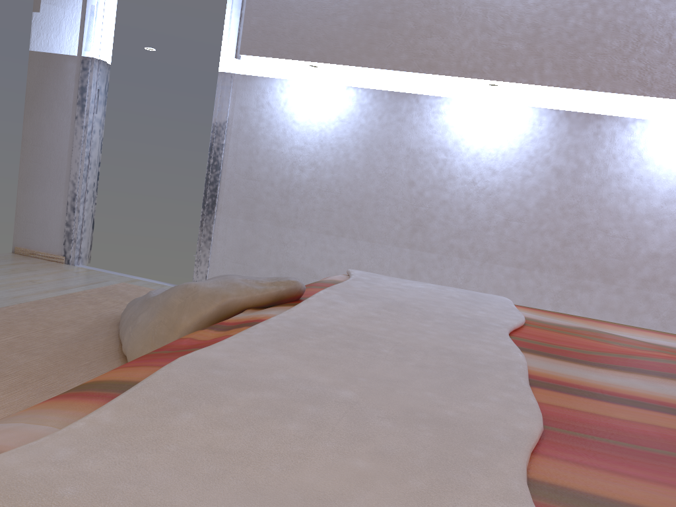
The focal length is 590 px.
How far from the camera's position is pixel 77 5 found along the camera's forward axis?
11.8ft

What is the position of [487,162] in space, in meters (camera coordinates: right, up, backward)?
(0.78, 0.48, -3.07)

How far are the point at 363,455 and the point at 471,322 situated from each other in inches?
31.4

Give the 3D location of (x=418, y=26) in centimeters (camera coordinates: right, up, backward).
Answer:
(40, 112, -289)

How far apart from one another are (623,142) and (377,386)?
102 inches

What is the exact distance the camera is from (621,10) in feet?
8.71

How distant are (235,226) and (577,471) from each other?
9.69 feet

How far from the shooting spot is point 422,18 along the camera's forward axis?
9.45ft

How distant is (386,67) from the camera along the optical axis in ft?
9.65

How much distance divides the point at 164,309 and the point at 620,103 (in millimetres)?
2519

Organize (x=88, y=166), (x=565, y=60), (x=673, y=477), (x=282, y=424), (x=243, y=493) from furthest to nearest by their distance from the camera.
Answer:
(x=88, y=166)
(x=565, y=60)
(x=673, y=477)
(x=282, y=424)
(x=243, y=493)

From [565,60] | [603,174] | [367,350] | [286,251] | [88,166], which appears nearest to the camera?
[367,350]

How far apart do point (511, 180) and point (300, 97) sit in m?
1.25

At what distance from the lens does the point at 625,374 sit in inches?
44.8

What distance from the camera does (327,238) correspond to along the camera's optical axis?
10.9 ft

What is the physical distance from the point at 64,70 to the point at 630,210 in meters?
3.39

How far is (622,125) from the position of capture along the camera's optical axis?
9.49 ft

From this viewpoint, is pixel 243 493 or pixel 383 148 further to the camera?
pixel 383 148

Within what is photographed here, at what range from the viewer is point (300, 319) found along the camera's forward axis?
3.72 ft

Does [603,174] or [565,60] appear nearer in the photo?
[565,60]

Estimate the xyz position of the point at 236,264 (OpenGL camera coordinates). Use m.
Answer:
(-0.61, -0.06, -3.48)

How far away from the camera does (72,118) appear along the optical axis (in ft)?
12.1

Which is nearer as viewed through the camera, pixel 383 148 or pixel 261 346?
pixel 261 346
